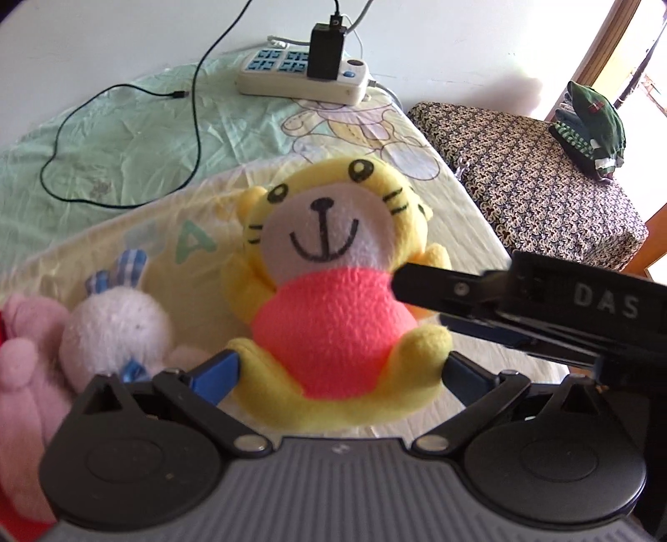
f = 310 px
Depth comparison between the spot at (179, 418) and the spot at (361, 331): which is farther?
The spot at (361, 331), I'd say.
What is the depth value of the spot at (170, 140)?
Estimated at 11.0 inches.
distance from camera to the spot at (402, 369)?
It's about 5.4 inches away.
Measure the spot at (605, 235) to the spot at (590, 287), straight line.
Just about 29.5 inches.
